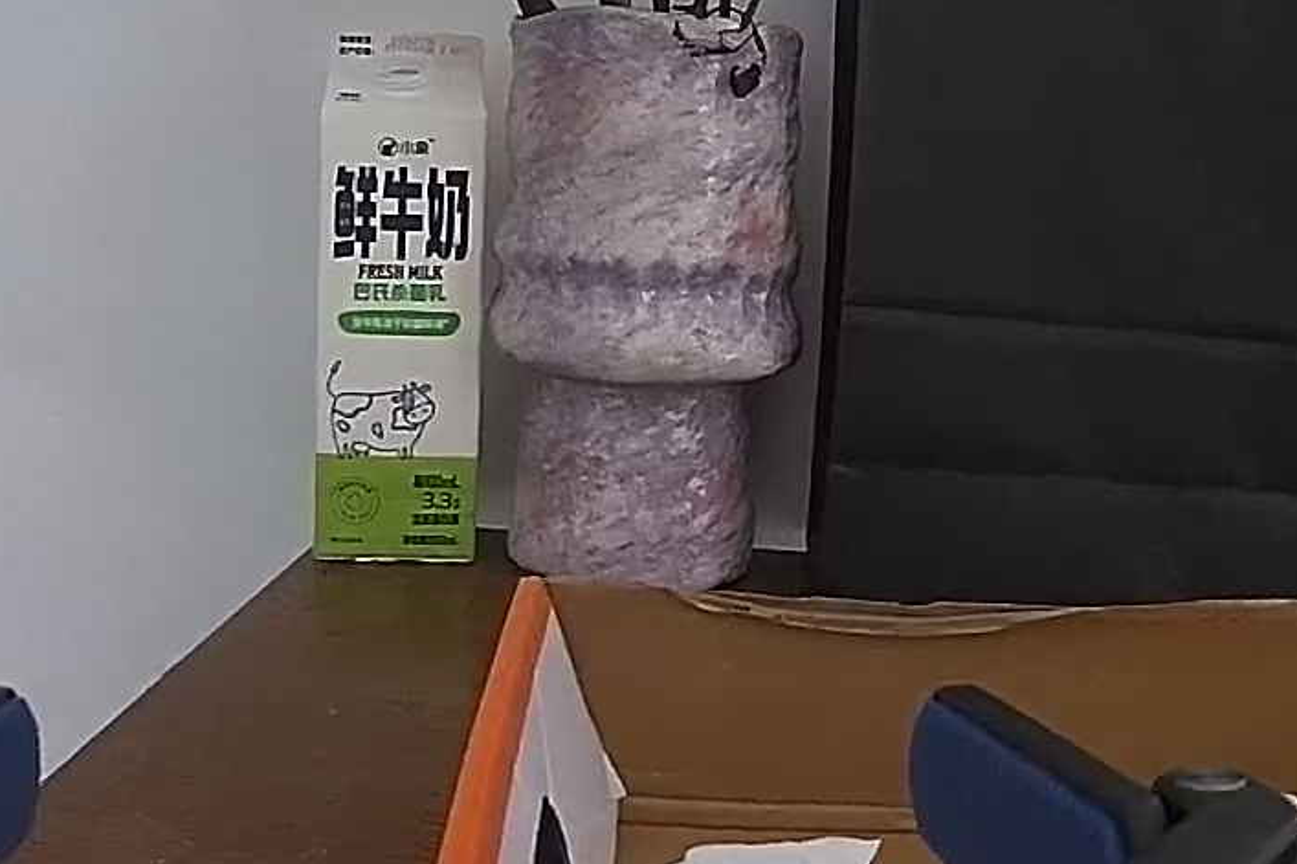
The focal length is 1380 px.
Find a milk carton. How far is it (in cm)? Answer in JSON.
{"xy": [400, 320], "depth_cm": 59.1}
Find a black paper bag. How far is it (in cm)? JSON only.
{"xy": [1125, 237], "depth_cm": 50.9}
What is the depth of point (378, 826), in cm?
36.6
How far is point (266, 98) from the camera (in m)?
0.693
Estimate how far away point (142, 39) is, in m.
0.703
